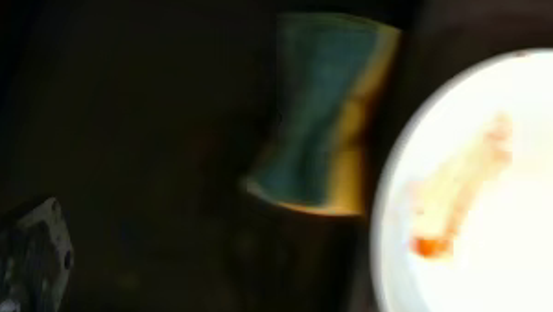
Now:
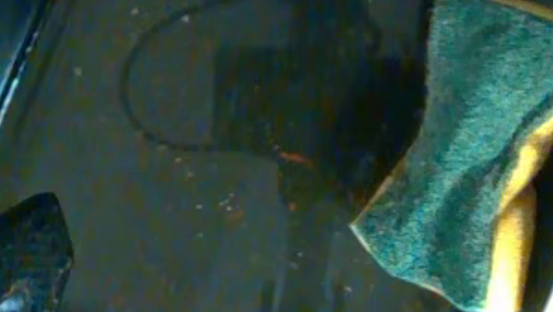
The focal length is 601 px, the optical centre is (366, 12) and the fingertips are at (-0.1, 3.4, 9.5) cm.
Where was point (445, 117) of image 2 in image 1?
[296, 92]
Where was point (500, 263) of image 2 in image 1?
[341, 180]
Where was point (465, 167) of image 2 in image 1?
[311, 120]
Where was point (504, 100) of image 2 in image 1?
[328, 74]
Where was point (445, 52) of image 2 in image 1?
[288, 51]
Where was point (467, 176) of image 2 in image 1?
[312, 126]
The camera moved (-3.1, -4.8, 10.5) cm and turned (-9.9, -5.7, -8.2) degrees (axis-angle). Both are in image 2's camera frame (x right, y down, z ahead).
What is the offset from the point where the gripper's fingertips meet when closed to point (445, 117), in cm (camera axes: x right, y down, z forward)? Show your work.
Match in image 1: (296, 92)
Lens distortion: small
Without the rotation = (296, 92) rotated by (9.9, 5.7, 8.2) degrees = (353, -19)
Disparity in y = -19 - 117 = -136 px
Pixels from centre = -19 - 12 = -31 px
Depth = (focal length × move down - pixels from centre × move ahead) / disparity = (601 × (-4.8) - (-31) × 10.5) / (-136) = (-2884.8 - (-325.5)) / (-136) = -2559.3 / (-136) = 18.8 cm
Right of the camera = (x - centre x) × depth / focal length = (445 - 366) × 18.8 / 601 = 2.5 cm
Down from the camera = (y - centre y) × depth / focal length = (117 - 12) × 18.8 / 601 = 3.3 cm
From the fingertips = (right, down, depth) - fingertips = (2.5, 3.3, 18.8) - (-0.1, 3.4, 9.5) = (2.6, -0.1, 9.3) cm
Is that point where the fingertips would close? no
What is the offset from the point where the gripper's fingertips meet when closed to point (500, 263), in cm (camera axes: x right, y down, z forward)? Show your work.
Match in image 1: (341, 180)
Lens distortion: small
Without the rotation = (341, 180) rotated by (9.9, 5.7, 8.2) degrees = (385, 71)
Disparity in y = 71 - 263 = -192 px
Pixels from centre = 71 - 12 = 59 px
Depth = (focal length × move down - pixels from centre × move ahead) / disparity = (601 × (-4.8) - 59 × 10.5) / (-192) = (-2884.8 - 619.5) / (-192) = -3504.3 / (-192) = 18.3 cm
Right of the camera = (x - centre x) × depth / focal length = (500 - 366) × 18.3 / 601 = 4.1 cm
Down from the camera = (y - centre y) × depth / focal length = (263 - 12) × 18.3 / 601 = 7.6 cm
From the fingertips = (right, down, depth) - fingertips = (4.1, 7.6, 18.3) - (-0.1, 3.4, 9.5) = (4.2, 4.2, 8.8) cm
Is that point where the fingertips would close? no
